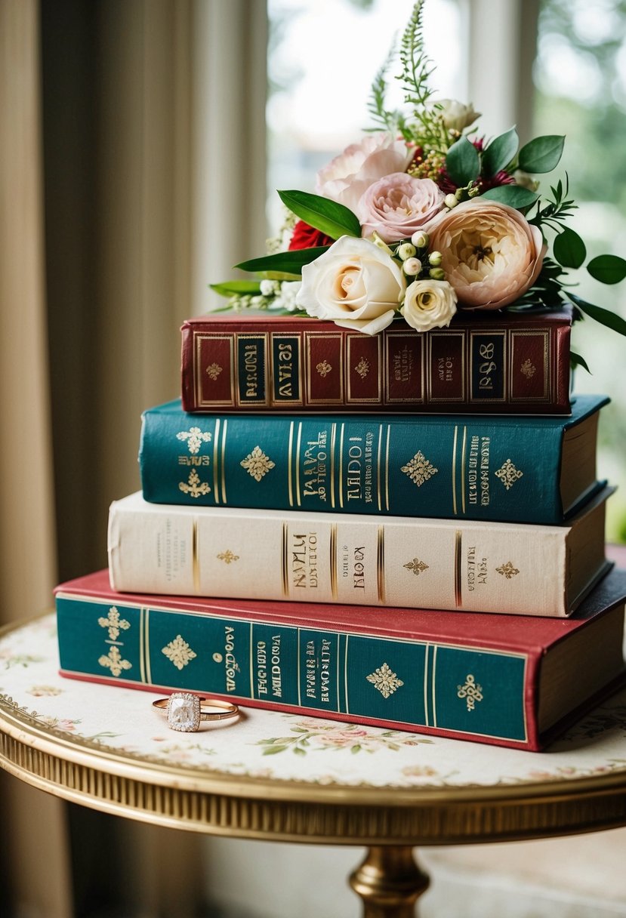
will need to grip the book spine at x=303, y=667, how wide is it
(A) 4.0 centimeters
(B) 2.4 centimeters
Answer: (A) 4.0 centimeters
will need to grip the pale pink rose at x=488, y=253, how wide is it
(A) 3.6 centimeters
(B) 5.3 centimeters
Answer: (B) 5.3 centimeters
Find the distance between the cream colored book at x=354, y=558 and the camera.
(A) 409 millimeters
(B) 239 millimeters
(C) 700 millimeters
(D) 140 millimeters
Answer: (C) 700 millimeters
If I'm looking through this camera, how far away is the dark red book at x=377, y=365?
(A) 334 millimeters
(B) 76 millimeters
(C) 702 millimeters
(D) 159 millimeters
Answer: (C) 702 millimeters
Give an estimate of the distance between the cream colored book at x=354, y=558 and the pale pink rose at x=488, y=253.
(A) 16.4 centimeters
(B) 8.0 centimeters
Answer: (A) 16.4 centimeters
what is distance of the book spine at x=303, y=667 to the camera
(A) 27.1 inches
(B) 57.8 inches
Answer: (A) 27.1 inches
